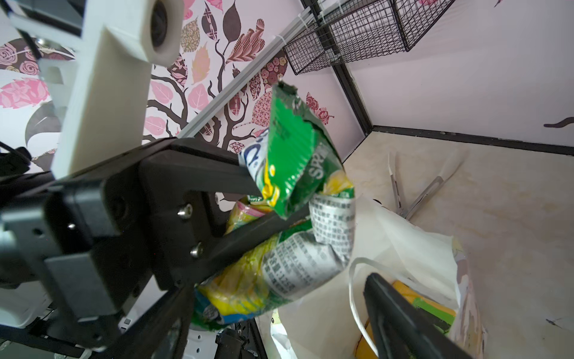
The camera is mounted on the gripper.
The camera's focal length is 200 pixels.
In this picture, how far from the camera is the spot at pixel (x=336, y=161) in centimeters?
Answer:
6.6
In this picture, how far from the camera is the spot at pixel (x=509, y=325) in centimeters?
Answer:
29.6
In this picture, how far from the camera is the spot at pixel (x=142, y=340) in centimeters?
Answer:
6.1
